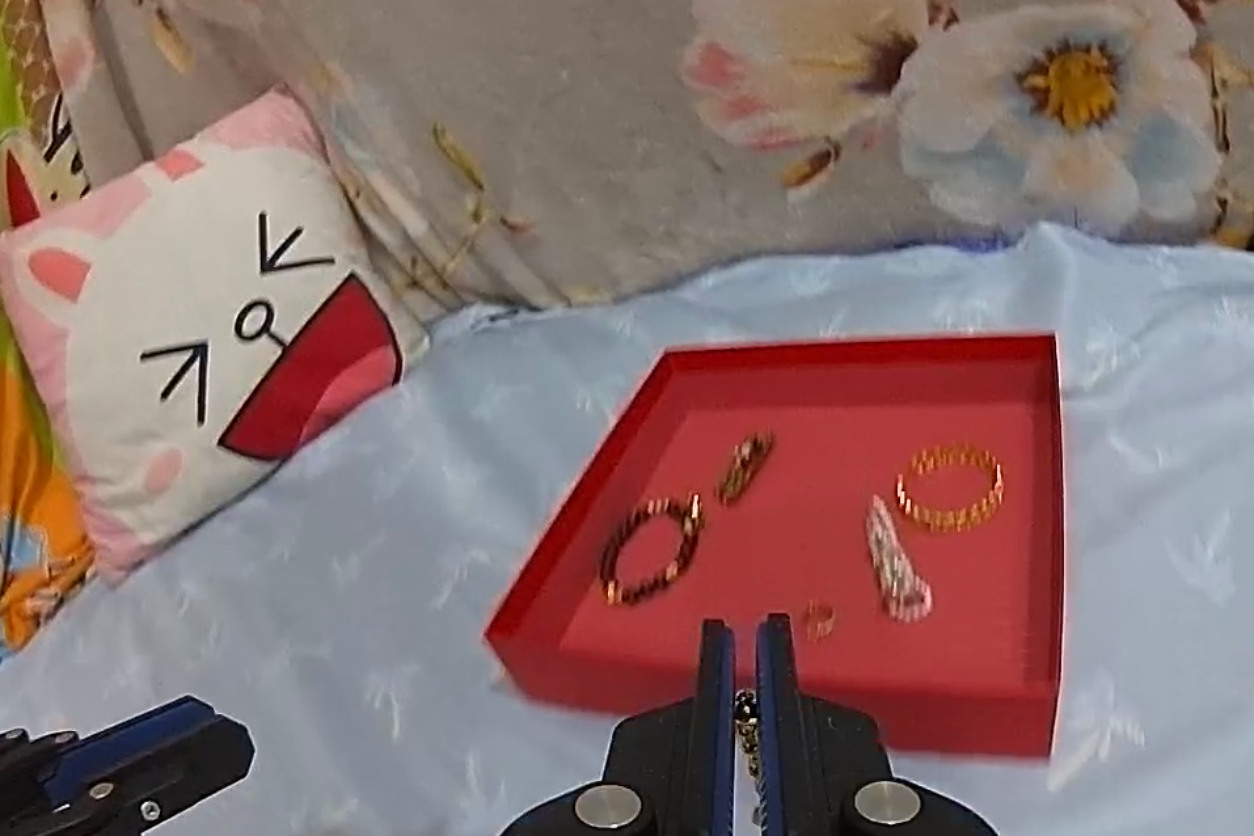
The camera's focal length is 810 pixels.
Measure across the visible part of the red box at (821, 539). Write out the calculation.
Actual size ≈ 25.5 cm
Opposite edges: (546, 531), (1063, 547)
Size in pixels = sqrt((1063 - 546)^2 + (547 - 531)^2) = 517 px
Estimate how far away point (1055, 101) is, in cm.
47.2
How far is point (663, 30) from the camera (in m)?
0.504
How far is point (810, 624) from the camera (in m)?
0.372
